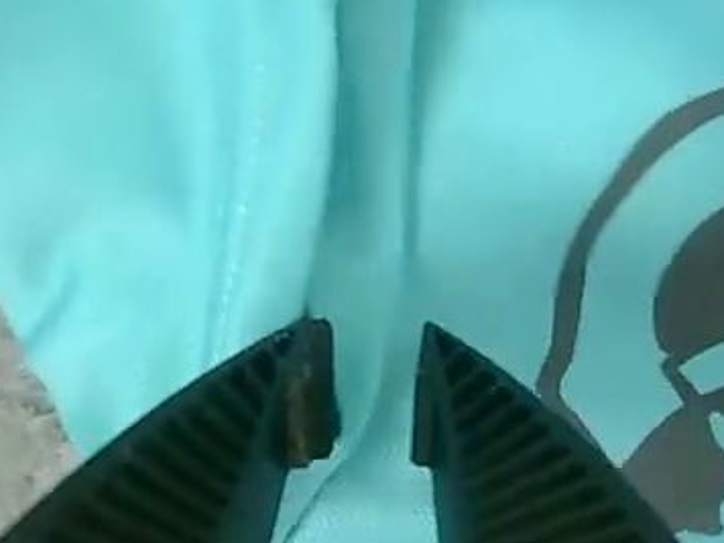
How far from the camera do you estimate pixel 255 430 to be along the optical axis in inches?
4.29

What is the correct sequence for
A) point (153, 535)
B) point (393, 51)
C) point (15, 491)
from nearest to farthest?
point (153, 535) < point (393, 51) < point (15, 491)

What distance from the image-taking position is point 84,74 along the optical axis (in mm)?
135

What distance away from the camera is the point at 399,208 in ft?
0.456

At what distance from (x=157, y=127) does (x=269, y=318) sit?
3.3 cm

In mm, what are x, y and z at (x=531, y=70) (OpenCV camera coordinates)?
(25, -29, 131)

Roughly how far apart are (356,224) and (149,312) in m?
0.036

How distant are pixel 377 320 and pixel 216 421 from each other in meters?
0.043

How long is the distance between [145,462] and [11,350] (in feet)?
0.239

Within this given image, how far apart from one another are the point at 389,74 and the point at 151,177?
0.040 m

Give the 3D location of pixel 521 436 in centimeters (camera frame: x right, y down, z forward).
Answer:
(1.8, 1.9, 10.6)

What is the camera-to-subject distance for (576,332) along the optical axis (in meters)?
0.150

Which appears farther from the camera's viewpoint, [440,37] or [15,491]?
[15,491]

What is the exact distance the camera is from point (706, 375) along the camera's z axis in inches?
6.02

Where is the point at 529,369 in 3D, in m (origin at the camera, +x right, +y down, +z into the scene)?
(0.028, 0.016, 0.154)

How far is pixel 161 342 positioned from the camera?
148mm

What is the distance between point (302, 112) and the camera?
12.9cm

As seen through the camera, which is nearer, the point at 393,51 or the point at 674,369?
the point at 393,51

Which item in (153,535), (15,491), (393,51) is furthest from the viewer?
(15,491)

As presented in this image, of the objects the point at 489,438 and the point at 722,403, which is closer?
the point at 489,438

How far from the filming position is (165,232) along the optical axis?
142 millimetres

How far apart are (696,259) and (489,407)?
5.3cm

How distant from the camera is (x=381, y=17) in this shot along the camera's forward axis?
126 millimetres
